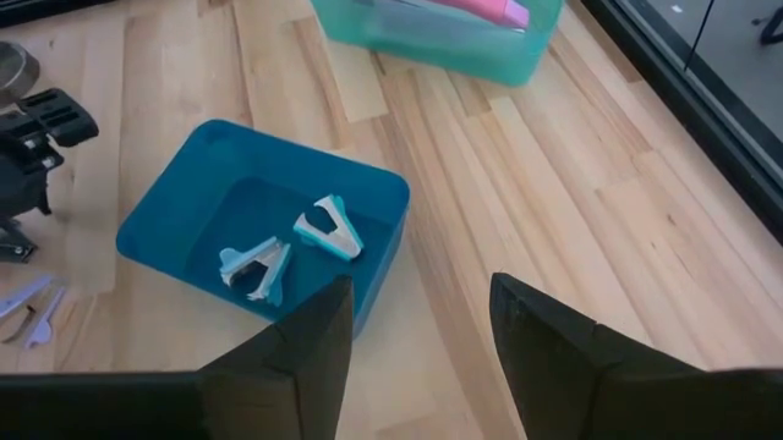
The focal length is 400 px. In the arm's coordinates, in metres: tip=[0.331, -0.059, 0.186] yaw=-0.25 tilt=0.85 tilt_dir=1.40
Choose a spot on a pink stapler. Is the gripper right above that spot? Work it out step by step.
Pink stapler: pixel (512, 17)
Where the gripper would land: (426, 376)
Error right in the image ≈ 0.093 m
Error up in the image ≈ 0.311 m
Image right, in the arm's axes = (cos(yaw), sin(yaw)) = (cos(-0.25), sin(-0.25)) = (0.969, -0.247)
Image up, in the arm's axes = (-sin(yaw), cos(yaw)) = (0.247, 0.969)
Move = error right × image right + error up × image up = 0.093 × (0.969, -0.247) + 0.311 × (0.247, 0.969) = (0.167, 0.278) m
Target = tip + move = (0.331, -0.059) + (0.167, 0.278) = (0.498, 0.219) m
Length of the move = √(0.167² + 0.278²) = 0.324 m
Lined up (within 0.02 m)? 0.324 ≥ 0.02, so no
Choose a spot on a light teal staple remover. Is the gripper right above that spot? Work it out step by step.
Light teal staple remover: pixel (340, 242)
Where the gripper would land: (426, 376)
Error right in the image ≈ -0.065 m
Error up in the image ≈ 0.099 m
Image right, in the arm's axes = (cos(yaw), sin(yaw)) = (cos(-0.25), sin(-0.25)) = (0.969, -0.247)
Image up, in the arm's axes = (-sin(yaw), cos(yaw)) = (0.247, 0.969)
Move = error right × image right + error up × image up = -0.065 × (0.969, -0.247) + 0.099 × (0.247, 0.969) = (-0.039, 0.112) m
Target = tip + move = (0.331, -0.059) + (-0.039, 0.112) = (0.292, 0.053) m
Length of the move = √((-0.039)² + 0.112²) = 0.119 m
Lined up (within 0.02 m)? 0.119 ≥ 0.02, so no
